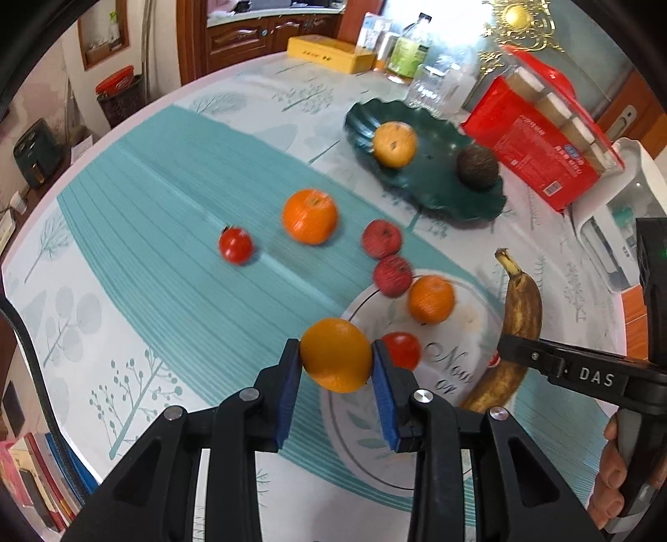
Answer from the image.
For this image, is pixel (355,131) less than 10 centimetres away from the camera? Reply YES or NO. NO
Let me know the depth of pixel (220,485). 3.9 centimetres
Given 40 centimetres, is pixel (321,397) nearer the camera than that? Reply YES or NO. YES
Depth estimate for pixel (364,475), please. 15.0 centimetres
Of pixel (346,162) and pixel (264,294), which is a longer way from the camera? Pixel (346,162)
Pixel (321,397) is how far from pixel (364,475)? 7.2 centimetres
